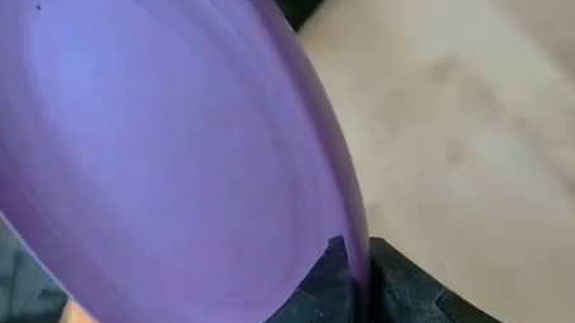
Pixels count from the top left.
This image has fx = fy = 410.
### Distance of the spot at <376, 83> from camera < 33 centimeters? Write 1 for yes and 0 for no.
0

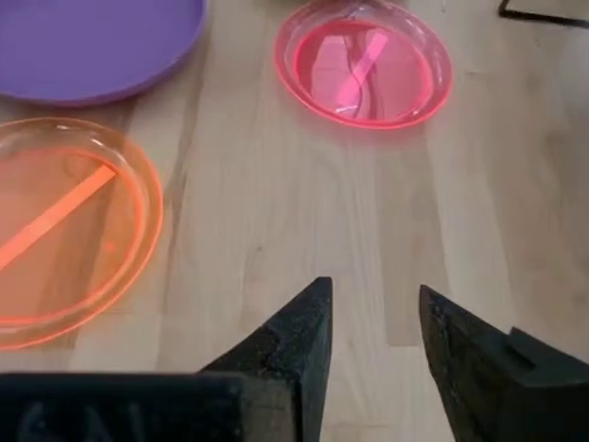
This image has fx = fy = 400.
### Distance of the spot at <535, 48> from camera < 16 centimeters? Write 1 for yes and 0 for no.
0

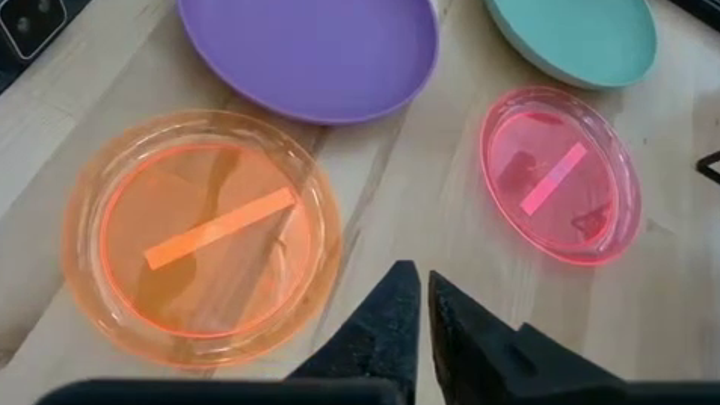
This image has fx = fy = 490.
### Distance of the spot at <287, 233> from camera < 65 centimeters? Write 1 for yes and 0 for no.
1

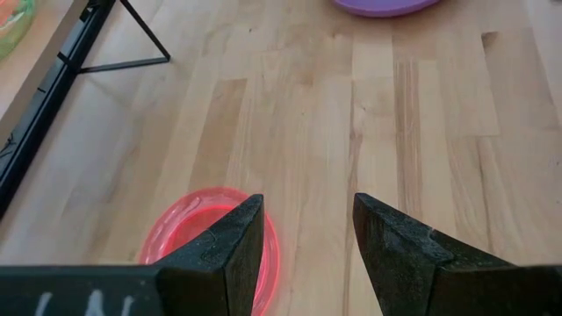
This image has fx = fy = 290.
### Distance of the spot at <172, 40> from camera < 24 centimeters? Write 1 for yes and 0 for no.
0

